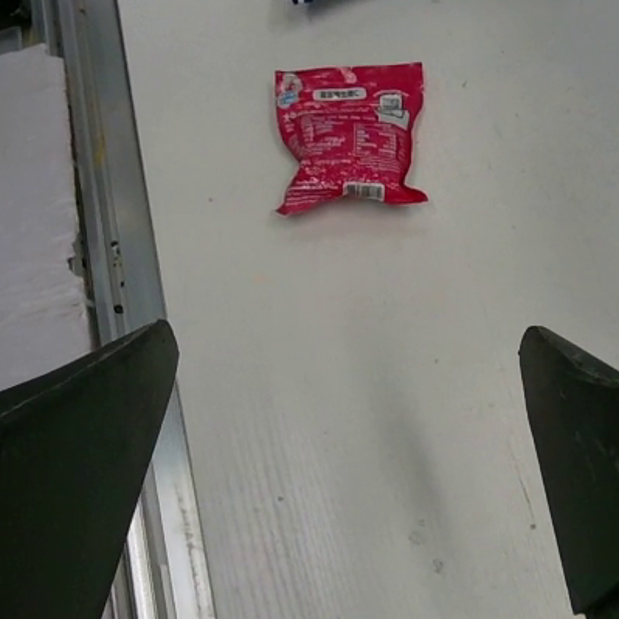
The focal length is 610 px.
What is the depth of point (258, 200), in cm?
35.2
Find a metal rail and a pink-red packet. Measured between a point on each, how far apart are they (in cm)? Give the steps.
Metal rail: pixel (110, 202), depth ≈ 36.7 cm
Pink-red packet: pixel (349, 134), depth ≈ 34.2 cm
Gap in the image plane ≈ 15.0 cm
Depth gap = 36.7 - 34.2 = 2.5 cm
Distance = sqrt(gap in the image plane^2 + depth gap^2) = sqrt(15.0^2 + 2.5^2) = 15.2 cm
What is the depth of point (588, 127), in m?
0.351
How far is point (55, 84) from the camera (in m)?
0.392
